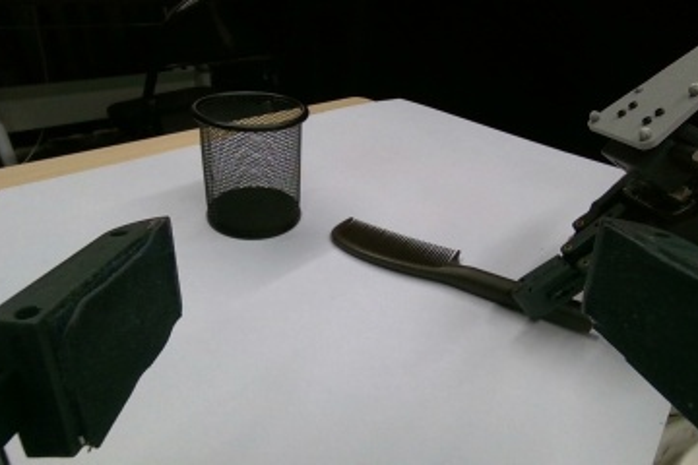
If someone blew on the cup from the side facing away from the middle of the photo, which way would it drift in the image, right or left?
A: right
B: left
A
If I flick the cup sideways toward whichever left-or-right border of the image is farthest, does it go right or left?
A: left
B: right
B
